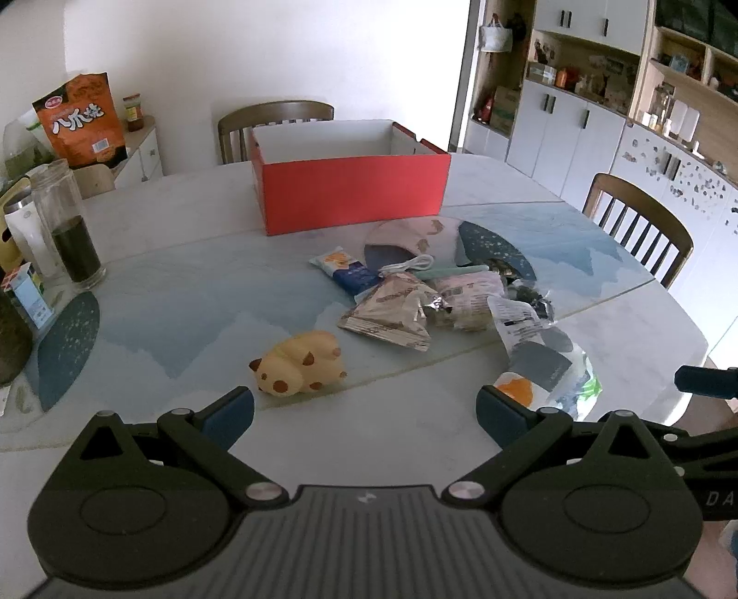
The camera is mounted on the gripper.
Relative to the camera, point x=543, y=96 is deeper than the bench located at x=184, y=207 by 150.3 cm.
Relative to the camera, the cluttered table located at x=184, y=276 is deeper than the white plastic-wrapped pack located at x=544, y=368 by 13.4 cm.
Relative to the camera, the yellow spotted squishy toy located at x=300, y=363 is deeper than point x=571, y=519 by 22.3 cm.
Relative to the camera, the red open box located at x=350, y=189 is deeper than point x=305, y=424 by 18.9 cm.
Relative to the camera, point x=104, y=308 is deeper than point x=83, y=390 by 8.4 cm.
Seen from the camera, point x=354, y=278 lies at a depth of 39.3 cm.
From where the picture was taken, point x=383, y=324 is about 34.1 cm away.
